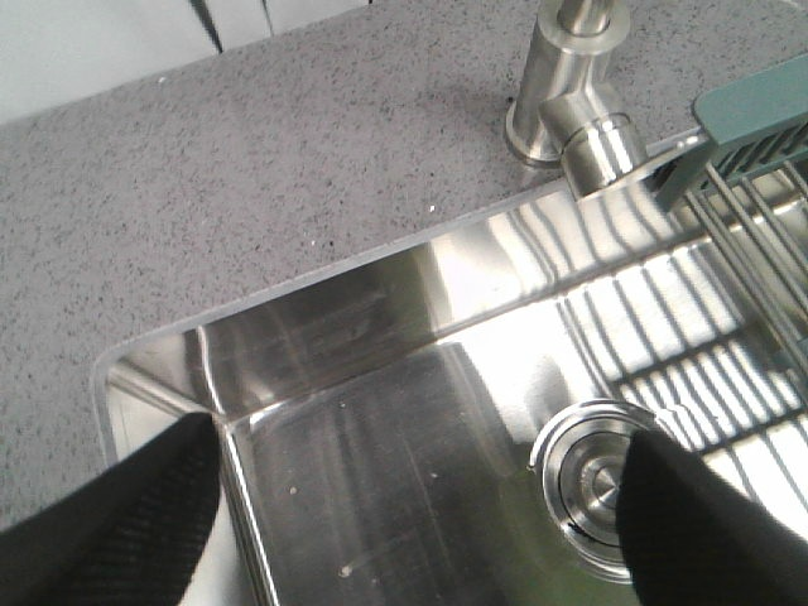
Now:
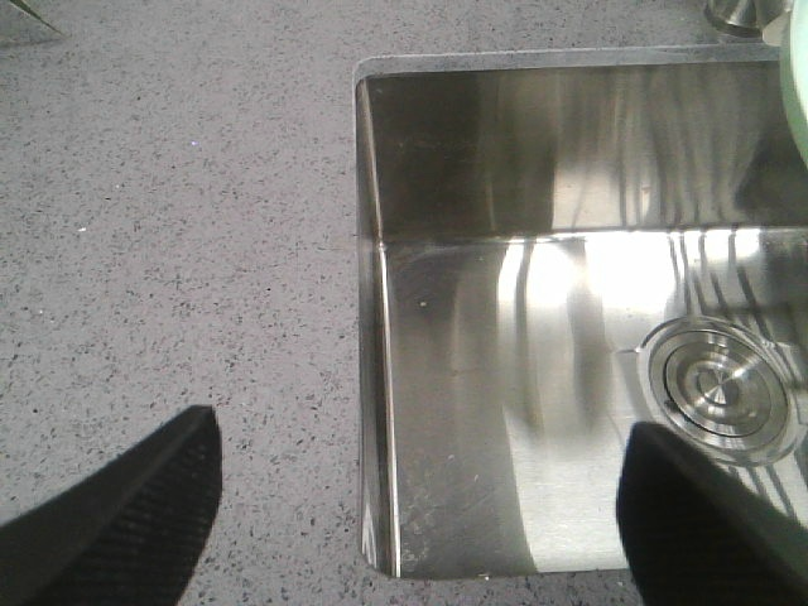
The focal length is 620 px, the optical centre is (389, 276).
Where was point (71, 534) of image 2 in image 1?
on the gripper
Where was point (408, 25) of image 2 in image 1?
[147, 272]
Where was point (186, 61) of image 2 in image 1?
out of view
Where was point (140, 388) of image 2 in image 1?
out of view
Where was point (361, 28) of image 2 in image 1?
[85, 297]
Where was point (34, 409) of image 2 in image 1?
out of view
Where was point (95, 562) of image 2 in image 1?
on the gripper
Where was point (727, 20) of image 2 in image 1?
[530, 153]
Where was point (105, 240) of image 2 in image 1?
out of view
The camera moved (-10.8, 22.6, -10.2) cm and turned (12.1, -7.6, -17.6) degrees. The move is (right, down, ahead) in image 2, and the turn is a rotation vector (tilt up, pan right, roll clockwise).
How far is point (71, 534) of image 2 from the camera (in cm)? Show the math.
In image 1: it moves with the camera, so can't triangulate
Estimated depth ~ 7.3 cm
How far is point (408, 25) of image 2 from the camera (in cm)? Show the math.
In image 1: (147, 272)
Lens distortion: small
Corrected for the turn = (147, 272) rotated by (-12.1, 7.6, 17.6) degrees = (227, 341)
Disparity in y = 341 - 25 = 316 px
Pixels from centre = 341 - 276 = 65 px
Depth = (focal length * move down - pixels from centre * move ahead) / disparity = (620 * 22.6 - 65 * (-10.2)) / 316 = (14012 - (-663)) / 316 = 14675 / 316 = 46.4 cm
